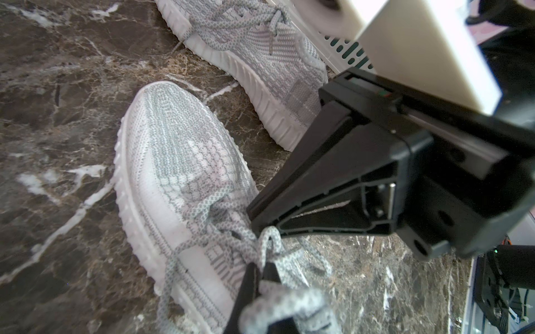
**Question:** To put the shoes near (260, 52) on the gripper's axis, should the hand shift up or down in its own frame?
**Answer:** The gripper should go up.

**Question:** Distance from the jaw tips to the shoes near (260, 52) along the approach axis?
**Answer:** Close to 4.9 inches.

